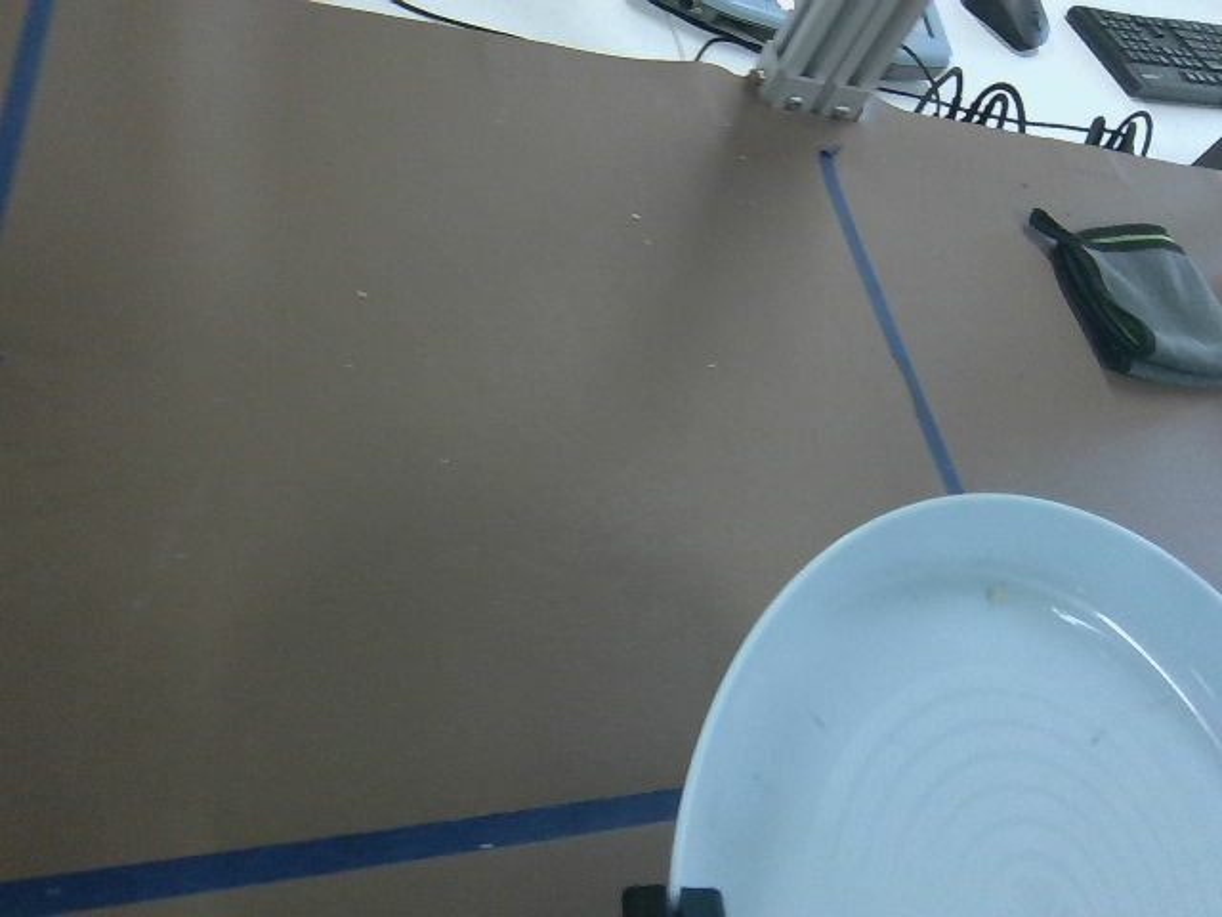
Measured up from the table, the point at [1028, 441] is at 0.0cm.
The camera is 28.8cm above the table.
